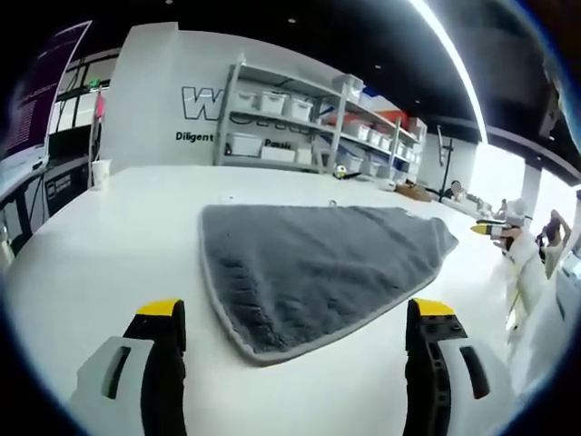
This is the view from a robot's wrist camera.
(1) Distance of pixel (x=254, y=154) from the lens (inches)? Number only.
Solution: 90.4
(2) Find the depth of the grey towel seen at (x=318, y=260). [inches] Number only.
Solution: 9.9
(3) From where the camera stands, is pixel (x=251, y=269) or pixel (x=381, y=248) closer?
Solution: pixel (x=251, y=269)
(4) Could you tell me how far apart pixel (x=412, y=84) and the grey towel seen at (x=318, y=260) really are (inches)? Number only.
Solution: 158.4
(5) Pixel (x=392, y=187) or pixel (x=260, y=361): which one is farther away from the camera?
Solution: pixel (x=392, y=187)
